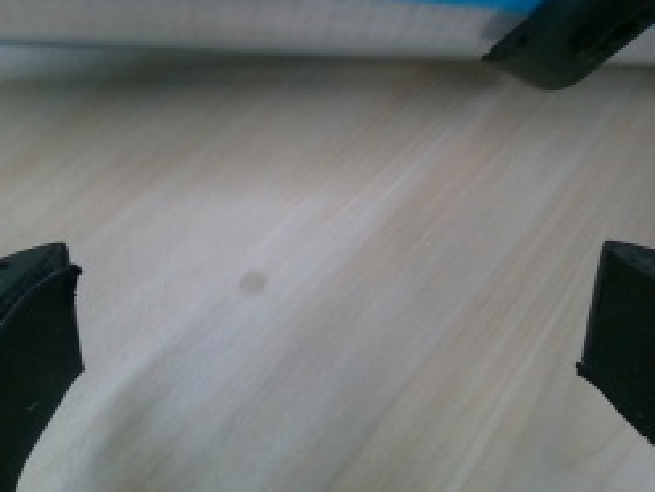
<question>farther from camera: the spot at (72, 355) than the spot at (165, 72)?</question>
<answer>no</answer>
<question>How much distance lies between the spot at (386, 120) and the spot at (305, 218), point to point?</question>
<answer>42 millimetres</answer>
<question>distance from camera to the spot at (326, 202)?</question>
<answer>155 millimetres</answer>
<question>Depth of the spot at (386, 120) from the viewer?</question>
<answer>170 millimetres</answer>
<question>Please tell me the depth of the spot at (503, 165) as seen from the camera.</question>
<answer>170 millimetres</answer>
